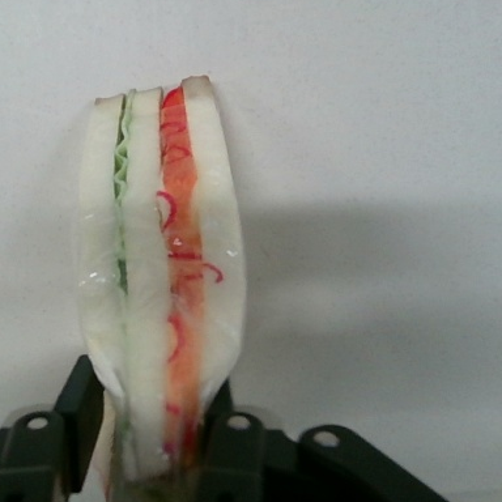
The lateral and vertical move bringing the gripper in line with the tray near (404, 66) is 3.8 inches to the right and 4.2 inches up.
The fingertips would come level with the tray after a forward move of 2.2 inches.
